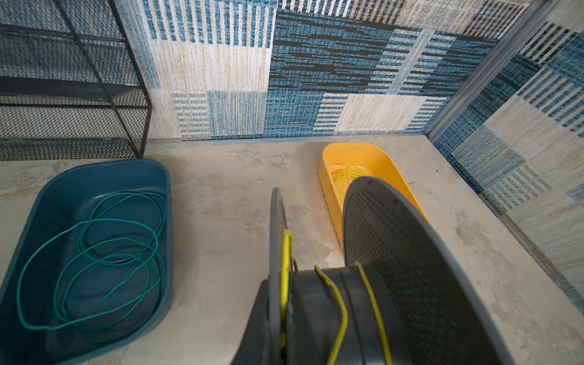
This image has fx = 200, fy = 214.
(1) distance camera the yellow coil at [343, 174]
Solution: About 48.2 centimetres.
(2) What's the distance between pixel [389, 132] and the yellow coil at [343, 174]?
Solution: Around 29.5 centimetres.
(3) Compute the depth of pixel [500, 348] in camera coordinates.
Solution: Estimated at 6.5 centimetres.
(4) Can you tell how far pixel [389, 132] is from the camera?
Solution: Somewhere near 65.3 centimetres.
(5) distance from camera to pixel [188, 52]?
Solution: Maybe 36.9 centimetres.
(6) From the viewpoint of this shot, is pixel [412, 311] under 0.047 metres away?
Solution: no
